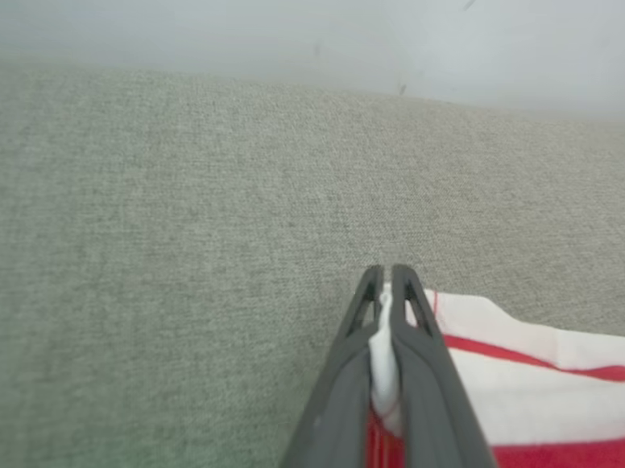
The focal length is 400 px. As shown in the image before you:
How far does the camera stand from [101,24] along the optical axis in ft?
0.942

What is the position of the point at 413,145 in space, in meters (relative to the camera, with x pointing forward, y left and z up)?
(0.179, -0.047, 0.041)

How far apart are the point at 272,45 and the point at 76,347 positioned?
285 millimetres

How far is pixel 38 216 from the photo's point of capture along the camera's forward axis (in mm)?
120

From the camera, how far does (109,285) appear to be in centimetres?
11.0

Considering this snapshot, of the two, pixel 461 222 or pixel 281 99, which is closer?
pixel 461 222

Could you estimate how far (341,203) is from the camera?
0.472ft

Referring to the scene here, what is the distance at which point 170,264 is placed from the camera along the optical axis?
4.59 inches

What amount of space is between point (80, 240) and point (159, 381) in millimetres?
47

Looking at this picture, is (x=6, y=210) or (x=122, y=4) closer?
(x=6, y=210)

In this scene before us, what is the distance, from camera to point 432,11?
0.317 metres

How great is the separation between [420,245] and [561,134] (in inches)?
6.09

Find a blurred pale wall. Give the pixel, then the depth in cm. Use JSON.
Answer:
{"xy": [349, 7], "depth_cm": 30.5}

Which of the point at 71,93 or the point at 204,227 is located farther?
the point at 71,93

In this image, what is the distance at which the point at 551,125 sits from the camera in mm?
225

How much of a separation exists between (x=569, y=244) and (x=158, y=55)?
1.003 ft

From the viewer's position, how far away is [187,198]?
0.437ft

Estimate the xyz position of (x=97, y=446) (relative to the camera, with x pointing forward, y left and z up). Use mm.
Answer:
(88, 45, -44)
